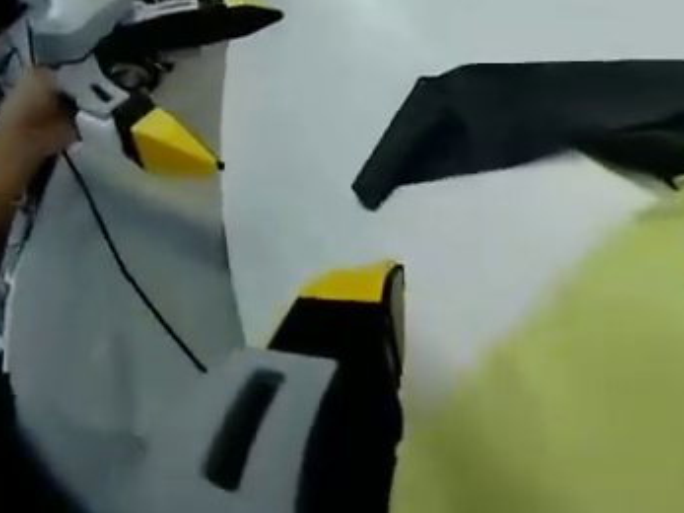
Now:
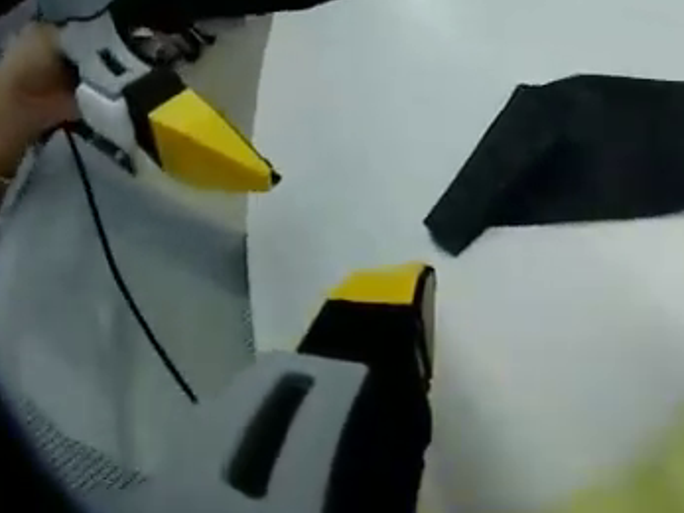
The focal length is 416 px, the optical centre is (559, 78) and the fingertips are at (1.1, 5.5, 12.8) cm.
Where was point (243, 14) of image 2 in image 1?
[199, 45]
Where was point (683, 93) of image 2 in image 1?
[543, 72]
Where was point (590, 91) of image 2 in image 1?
[474, 77]
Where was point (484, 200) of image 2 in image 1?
[394, 167]
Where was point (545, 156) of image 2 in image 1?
[435, 130]
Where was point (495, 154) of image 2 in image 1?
[402, 132]
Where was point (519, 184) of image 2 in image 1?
[417, 152]
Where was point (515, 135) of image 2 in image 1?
[417, 116]
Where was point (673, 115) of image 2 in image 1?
[534, 90]
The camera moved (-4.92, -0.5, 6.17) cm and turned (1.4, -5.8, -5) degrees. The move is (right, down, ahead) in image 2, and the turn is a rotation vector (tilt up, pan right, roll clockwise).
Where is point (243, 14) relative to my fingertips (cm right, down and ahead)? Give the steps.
In image 1: (199, 45)
Lens distortion: too large to triangulate
Depth ≈ 18.0 cm
Right of the camera ≈ -17.6 cm
Down from the camera ≈ -3.5 cm
Offset = (right, down, depth) - fingertips = (-17.6, -3.5, 18.0) - (1.1, 5.5, 12.8) = (-18.7, -9.0, 5.2) cm
Between the fingers? no
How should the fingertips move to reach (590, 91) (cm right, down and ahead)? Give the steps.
In image 1: (474, 77)
Lens distortion: small
Without the rotation = (474, 77) rotated by (-1.4, 5.8, 5) degrees = (517, 82)
Shift in x = 517 - 590 = -73 px
Pixels from centre = 517 - 559 = -42 px
Depth = (focal length * move right - pixels from centre * move ahead) / shift = (416 * (-4.92) - (-42) * 6.17) / (-73) = (-2046.72 - (-259.14)) / (-73) = -1787.58 / (-73) = 24.5 cm
Right of the camera = (x - centre x) * depth / focal length = (590 - 559) * 24.5 / 416 = 1.8 cm
Down from the camera = (y - centre y) * depth / focal length = (91 - 78) * 24.5 / 416 = 0.8 cm
Offset = (right, down, depth) - fingertips = (1.8, 0.8, 24.5) - (1.1, 5.5, 12.8) = (0.7, -4.7, 11.7) cm
Between the fingers? no
